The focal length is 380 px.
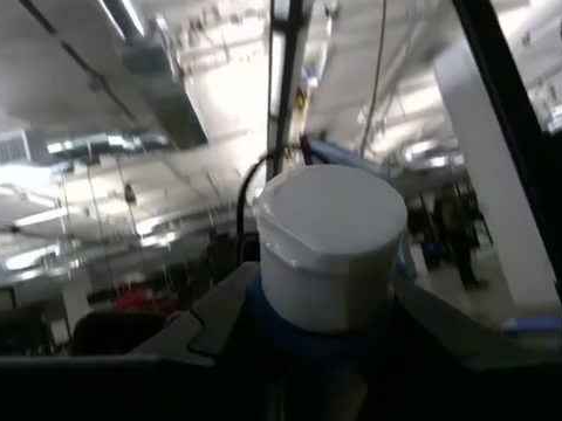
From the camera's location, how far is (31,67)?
103.33 inches

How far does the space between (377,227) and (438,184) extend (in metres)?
5.028

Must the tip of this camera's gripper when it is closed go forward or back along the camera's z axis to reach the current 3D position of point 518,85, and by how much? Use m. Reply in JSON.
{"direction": "forward", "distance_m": 0.426}

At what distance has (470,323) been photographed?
70 mm

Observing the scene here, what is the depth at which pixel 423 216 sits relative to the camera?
4.754 metres

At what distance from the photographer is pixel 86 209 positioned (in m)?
4.824

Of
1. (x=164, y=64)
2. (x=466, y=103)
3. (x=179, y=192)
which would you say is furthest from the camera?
(x=179, y=192)

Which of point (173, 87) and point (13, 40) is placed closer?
point (13, 40)

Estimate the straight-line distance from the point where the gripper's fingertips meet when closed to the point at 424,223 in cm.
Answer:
495.0

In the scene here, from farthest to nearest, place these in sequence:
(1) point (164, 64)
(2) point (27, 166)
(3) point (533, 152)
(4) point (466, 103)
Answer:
(4) point (466, 103), (2) point (27, 166), (1) point (164, 64), (3) point (533, 152)

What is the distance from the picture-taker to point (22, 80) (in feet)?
8.882

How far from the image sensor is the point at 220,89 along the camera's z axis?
341.4 cm

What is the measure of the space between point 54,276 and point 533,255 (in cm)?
509.2

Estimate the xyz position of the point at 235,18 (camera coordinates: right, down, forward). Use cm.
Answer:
(-33.1, -141.1, 277.6)

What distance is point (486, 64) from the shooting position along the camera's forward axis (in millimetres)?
543

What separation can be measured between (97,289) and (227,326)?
5096 millimetres

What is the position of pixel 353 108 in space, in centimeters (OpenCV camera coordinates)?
(86.8, -123.7, 460.2)

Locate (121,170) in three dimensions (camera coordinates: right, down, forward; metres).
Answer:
(-1.789, -0.451, 4.220)

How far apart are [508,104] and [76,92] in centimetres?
324.7

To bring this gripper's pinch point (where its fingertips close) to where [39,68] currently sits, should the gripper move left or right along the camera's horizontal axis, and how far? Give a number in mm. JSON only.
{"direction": "left", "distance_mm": 1725}

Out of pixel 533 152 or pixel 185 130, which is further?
pixel 185 130

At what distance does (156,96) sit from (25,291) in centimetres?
295.7

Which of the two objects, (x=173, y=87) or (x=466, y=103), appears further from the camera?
(x=466, y=103)

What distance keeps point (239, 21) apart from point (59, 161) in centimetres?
203.4

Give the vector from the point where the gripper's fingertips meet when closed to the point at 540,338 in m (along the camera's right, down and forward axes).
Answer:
(0.605, 0.284, 0.783)

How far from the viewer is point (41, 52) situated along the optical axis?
2540 millimetres

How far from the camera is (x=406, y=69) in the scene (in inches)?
161.27
